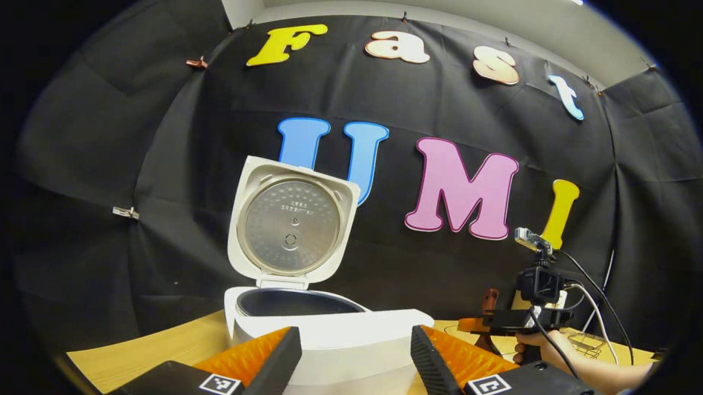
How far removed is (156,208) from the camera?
0.603m

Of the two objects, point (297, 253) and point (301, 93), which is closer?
point (297, 253)

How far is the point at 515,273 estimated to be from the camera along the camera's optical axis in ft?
1.958

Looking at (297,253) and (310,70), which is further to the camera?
(310,70)

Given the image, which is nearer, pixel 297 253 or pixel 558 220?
pixel 297 253

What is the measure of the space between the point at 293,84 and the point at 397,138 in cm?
41.4

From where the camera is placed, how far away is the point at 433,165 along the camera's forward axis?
2.180 ft

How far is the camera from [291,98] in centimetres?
71.3

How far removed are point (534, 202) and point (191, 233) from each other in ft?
3.868

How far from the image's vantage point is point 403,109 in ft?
2.276

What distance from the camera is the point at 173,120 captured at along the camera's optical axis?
658 mm

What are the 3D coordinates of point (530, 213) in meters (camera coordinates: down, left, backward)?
(0.042, -0.593, -0.624)

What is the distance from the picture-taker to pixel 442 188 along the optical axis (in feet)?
2.161

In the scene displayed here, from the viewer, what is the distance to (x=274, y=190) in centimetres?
42.2

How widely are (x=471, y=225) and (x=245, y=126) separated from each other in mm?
807

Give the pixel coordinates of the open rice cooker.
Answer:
(329, 351)

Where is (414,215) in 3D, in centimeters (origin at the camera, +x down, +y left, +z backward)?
(5.6, -18.1, -66.7)

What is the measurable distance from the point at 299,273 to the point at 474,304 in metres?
0.582
